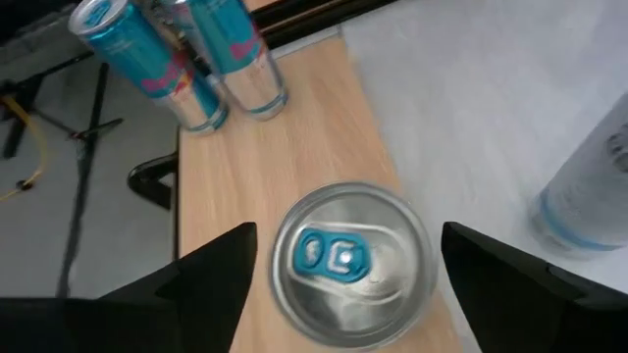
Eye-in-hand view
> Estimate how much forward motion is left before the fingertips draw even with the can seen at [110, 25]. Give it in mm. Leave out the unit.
132
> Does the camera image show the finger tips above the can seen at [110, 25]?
no
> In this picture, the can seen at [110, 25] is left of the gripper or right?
left
